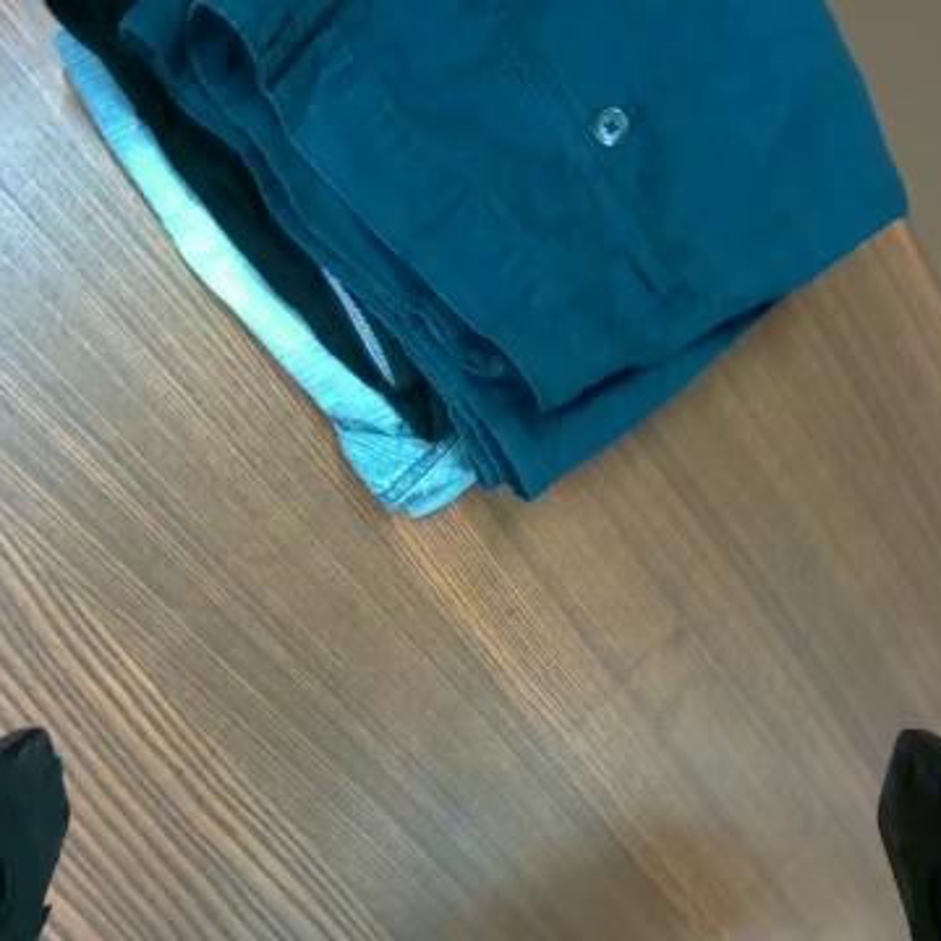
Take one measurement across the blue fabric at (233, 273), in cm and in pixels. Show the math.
Real size ≈ 21.6 cm
Edge pixels: (100, 132), (449, 503)
Size in the image = sqrt((449 - 100)^2 + (503 - 132)^2) = 509 px
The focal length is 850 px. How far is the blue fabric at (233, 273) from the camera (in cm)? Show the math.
Distance = focal length * real size / size in the image = 850 * 21.6 / 509 = 36.1 cm
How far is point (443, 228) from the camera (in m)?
0.33
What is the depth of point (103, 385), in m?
0.36
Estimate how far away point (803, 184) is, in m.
0.37
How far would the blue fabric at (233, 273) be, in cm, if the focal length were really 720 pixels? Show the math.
Distance = focal length * real size / size in the image = 720 * 21.6 / 509 = 30.6 cm
